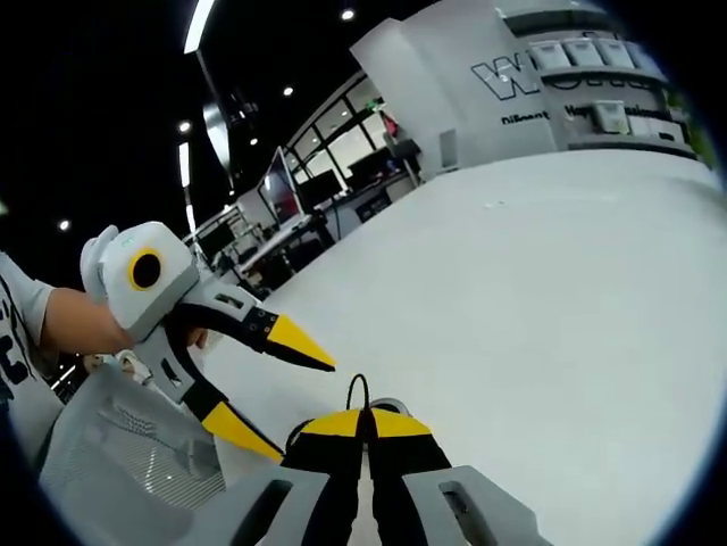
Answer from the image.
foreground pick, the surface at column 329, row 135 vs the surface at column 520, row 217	The surface at column 520, row 217
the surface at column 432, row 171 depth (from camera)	211.0 centimeters
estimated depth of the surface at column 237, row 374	32.3 centimeters
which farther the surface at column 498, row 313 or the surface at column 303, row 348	The surface at column 498, row 313
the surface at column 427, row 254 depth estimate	37.0 centimeters
